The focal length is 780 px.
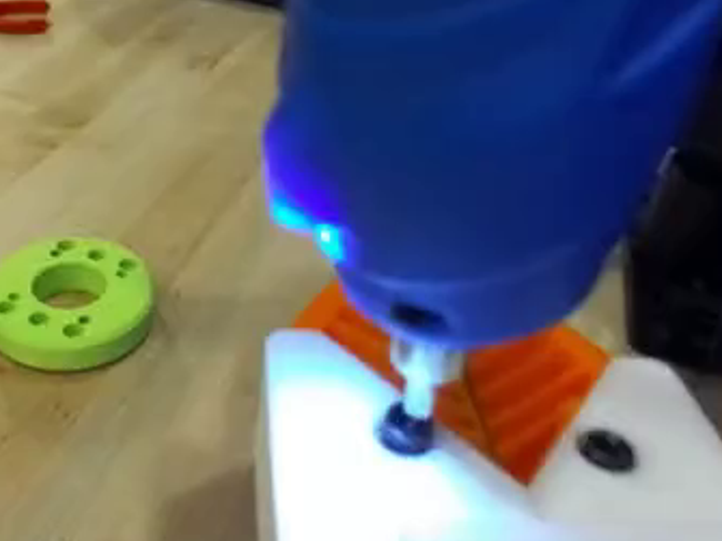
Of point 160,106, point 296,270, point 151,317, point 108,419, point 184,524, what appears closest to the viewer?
point 184,524

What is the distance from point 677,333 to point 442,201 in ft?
1.232

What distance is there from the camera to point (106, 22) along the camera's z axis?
71.5cm

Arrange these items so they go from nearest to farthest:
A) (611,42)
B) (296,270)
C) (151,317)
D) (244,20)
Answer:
(611,42) < (151,317) < (296,270) < (244,20)

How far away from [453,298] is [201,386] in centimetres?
27.7

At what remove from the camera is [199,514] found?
32.2 cm

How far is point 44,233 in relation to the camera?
0.447 metres

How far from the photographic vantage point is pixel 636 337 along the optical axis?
462 mm

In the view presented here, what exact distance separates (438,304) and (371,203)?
0.023m

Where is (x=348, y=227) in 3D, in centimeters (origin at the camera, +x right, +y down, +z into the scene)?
(-0.2, -0.5, 10.0)

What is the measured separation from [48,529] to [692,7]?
0.959 ft

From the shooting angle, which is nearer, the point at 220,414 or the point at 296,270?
the point at 220,414

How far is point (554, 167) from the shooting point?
0.360 feet

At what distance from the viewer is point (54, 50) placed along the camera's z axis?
65.2 centimetres

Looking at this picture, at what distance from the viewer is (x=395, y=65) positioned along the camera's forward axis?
10.3cm

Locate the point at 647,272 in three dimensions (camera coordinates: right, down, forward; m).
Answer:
(0.165, 0.001, 0.496)

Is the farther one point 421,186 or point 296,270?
point 296,270

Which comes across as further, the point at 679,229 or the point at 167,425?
the point at 679,229

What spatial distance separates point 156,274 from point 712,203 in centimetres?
30.6

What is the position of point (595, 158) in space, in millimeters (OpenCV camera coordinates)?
(30, -15, 110)

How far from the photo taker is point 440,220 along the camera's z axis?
0.117 metres

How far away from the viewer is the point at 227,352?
398mm

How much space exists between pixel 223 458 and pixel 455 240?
0.835 feet
